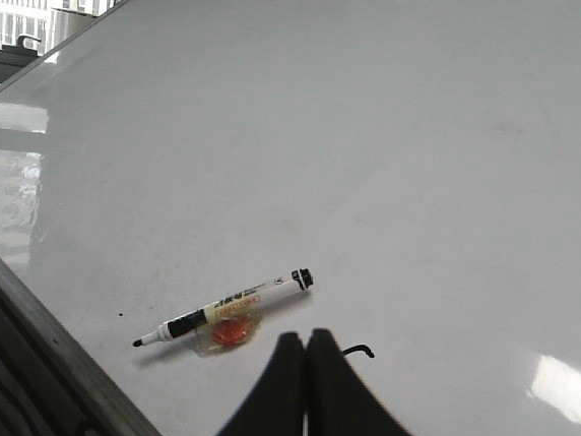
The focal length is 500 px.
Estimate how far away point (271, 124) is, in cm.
52.2
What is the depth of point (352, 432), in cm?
7.2
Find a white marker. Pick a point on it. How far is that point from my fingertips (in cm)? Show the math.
Where the fingertips would meet: at (309, 368), depth ≈ 11.7 cm
White marker: at (263, 295), depth ≈ 36.0 cm
Ahead = object depth - fingertip depth = 36.0 - 11.7 = 24.3 cm
Right of the fingertips ≈ -3.2 cm
Down from the fingertips ≈ 1.3 cm
Total distance = √(ahead² + right² + down²) = √(24.3² + (-3.2)² + 1.3²) = 24.5 cm
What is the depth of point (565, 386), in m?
0.278
